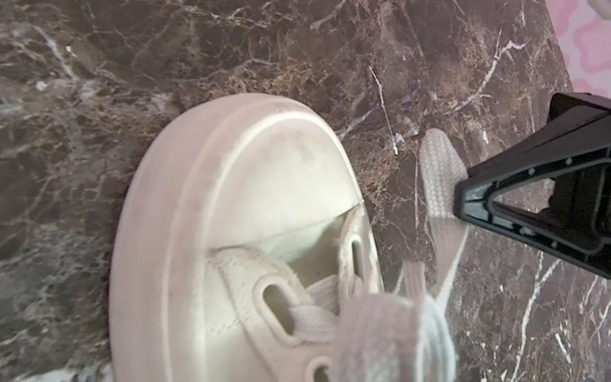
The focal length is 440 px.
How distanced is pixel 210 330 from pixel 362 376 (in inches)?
2.87

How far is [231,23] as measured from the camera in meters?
0.216

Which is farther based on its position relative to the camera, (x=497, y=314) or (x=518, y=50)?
(x=518, y=50)

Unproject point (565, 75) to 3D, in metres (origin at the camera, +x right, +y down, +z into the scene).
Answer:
(0.350, -0.145, 0.538)

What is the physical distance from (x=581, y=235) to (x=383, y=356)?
147mm

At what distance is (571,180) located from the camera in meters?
0.188

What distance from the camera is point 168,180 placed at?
0.155m

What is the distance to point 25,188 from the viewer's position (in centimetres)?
15.7

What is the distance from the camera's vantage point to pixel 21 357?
151 millimetres

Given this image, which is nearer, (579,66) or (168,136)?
(168,136)

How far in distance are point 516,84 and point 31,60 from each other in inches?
16.20

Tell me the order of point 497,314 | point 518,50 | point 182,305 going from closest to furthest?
point 182,305, point 497,314, point 518,50

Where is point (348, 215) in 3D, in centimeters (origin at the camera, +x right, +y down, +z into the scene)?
(1.8, 0.9, 17.3)

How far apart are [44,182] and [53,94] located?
0.095ft

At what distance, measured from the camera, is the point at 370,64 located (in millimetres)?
278

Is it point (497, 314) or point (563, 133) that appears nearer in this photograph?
point (563, 133)

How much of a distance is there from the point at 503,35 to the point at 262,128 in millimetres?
369

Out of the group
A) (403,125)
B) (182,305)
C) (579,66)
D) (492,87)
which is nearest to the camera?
(182,305)

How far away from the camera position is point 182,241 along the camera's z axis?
14.5 cm

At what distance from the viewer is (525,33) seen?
1.533 ft

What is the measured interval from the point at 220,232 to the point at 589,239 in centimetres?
15.4

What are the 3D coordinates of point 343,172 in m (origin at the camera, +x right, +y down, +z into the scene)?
(0.016, -0.007, 0.176)

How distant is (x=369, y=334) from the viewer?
3.39 inches
